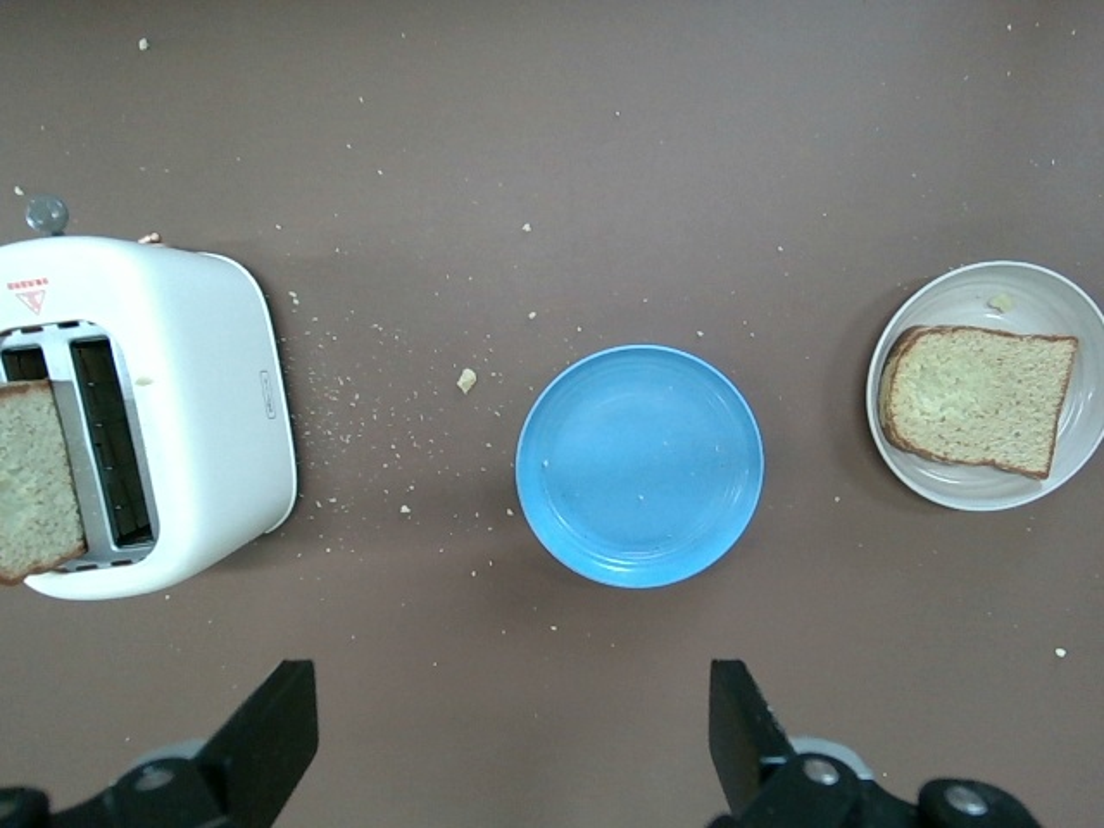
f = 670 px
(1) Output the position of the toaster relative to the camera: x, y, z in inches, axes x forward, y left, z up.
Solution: (15.3, 9.4, 1.9)
